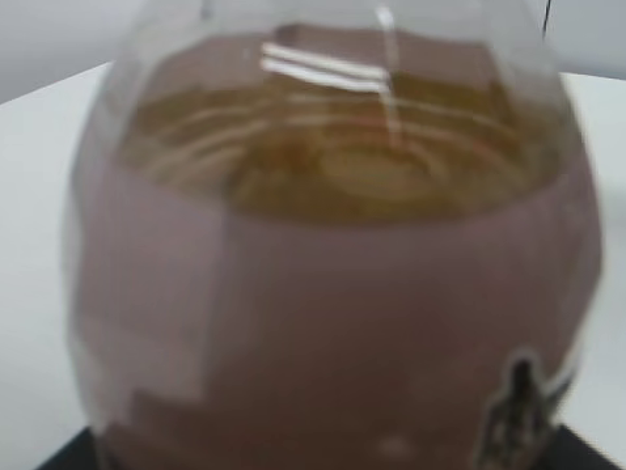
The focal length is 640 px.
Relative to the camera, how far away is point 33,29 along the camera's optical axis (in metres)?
0.612

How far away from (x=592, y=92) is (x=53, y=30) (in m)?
0.504

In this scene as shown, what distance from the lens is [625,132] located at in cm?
47.2

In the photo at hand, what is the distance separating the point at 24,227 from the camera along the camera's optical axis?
357mm

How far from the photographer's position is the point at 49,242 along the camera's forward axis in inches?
13.51

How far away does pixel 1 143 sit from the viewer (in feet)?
1.493

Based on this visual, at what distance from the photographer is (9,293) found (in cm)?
30.5

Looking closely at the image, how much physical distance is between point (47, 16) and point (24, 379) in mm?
475

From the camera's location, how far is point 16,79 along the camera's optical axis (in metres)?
0.612

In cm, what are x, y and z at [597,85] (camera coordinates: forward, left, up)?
(56.1, -24.6, 12.9)

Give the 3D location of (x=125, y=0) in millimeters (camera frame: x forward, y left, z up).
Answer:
(685, 201, 251)

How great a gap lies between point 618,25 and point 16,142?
504 mm

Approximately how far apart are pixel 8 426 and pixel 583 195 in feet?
1.103

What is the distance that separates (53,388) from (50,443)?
1.02 inches

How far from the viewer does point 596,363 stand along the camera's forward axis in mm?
269

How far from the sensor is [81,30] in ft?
2.153

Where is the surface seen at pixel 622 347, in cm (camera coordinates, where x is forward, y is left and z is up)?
(27.8, -13.1, -4.7)
